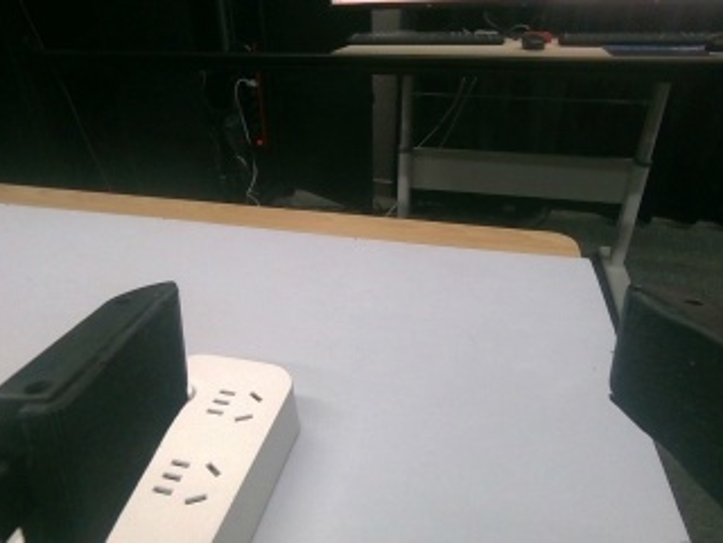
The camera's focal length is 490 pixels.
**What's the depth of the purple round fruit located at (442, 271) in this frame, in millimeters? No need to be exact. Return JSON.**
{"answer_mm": null}

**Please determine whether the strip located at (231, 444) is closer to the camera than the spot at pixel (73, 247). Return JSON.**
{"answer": true}

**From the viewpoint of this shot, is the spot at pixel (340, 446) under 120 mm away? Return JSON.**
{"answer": false}

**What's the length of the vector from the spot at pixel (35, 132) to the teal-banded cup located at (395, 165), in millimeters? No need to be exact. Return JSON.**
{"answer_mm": null}

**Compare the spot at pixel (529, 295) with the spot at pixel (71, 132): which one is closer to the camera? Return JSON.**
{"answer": "spot at pixel (529, 295)"}

